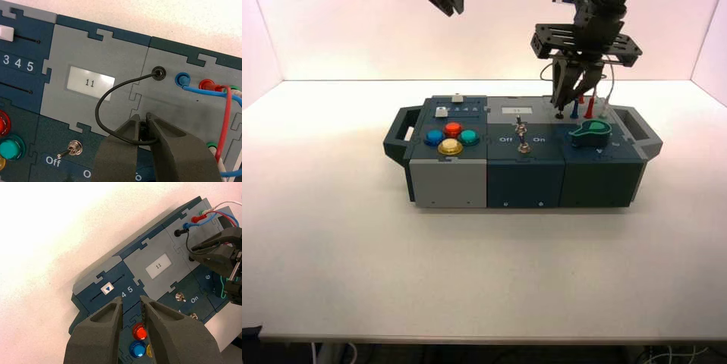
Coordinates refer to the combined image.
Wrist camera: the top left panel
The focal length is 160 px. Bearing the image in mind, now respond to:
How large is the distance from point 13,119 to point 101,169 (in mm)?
175

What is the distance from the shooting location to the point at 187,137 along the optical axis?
8.6 cm

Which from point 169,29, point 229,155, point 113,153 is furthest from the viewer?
point 169,29

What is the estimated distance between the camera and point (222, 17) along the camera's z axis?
0.686ft

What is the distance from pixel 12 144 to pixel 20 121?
2.7cm

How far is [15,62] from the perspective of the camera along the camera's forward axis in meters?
0.188

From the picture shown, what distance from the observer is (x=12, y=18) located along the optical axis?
0.181 metres

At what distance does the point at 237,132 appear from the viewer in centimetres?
14.4

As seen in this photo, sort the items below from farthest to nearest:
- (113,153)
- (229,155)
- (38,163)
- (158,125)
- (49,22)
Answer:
(38,163) → (49,22) → (229,155) → (158,125) → (113,153)

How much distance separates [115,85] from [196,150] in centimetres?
10.7

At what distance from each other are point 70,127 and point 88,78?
58 mm

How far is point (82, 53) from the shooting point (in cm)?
16.9

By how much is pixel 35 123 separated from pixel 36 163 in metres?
0.050

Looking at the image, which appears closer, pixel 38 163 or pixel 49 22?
pixel 49 22

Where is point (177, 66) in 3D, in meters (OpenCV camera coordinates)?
(0.054, -0.023, 0.148)

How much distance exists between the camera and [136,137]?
90 millimetres

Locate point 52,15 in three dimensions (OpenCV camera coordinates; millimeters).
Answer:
(-70, -78, 171)

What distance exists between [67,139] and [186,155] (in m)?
0.149

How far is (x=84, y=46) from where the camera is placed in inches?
6.59

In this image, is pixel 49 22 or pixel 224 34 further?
pixel 224 34

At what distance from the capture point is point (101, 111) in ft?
0.567

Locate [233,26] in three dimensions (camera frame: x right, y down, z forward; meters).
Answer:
(0.155, -0.089, 0.208)

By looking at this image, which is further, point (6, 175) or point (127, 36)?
point (6, 175)
